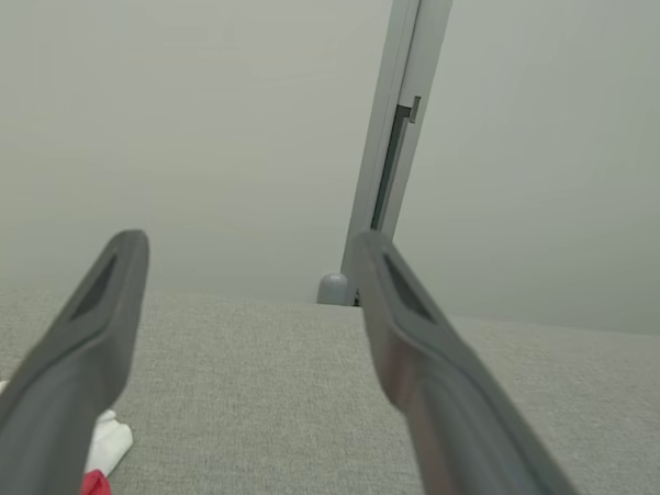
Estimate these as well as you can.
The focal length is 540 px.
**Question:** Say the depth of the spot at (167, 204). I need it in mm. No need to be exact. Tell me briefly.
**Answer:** Approximately 738 mm.

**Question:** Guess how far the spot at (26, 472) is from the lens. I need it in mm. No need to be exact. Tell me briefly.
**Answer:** Its depth is about 63 mm.

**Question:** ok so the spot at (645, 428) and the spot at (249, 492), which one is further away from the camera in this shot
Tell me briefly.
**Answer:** That would be the spot at (645, 428).

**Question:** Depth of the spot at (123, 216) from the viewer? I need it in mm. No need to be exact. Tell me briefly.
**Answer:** That's 737 mm.

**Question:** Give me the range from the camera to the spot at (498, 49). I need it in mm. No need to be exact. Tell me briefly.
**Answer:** 688 mm or so.

